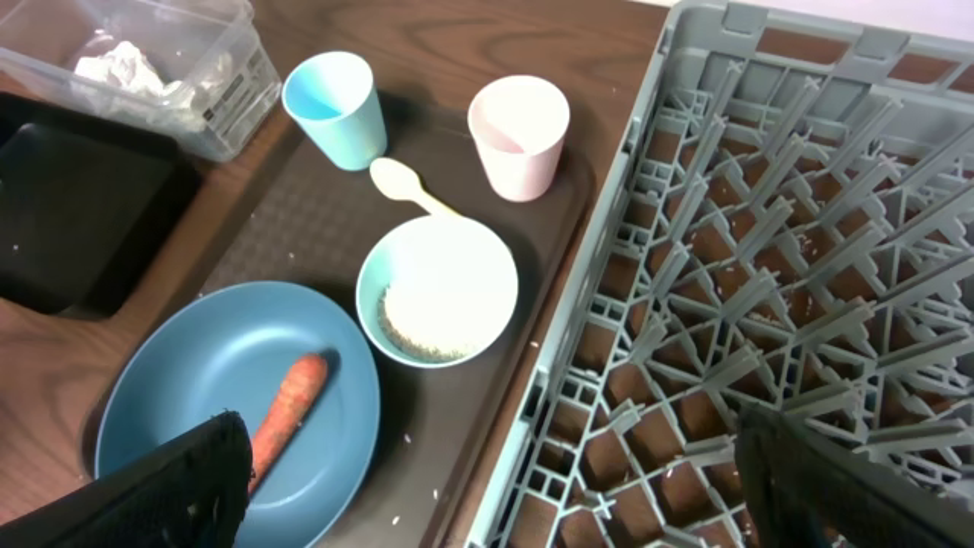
To centre the carrot in view, should the wrist camera pan left or right?
[A] left
[B] right
-> A
If this photo were mirrored left to right, would the carrot end up on the right half?
[A] no
[B] yes
-> B
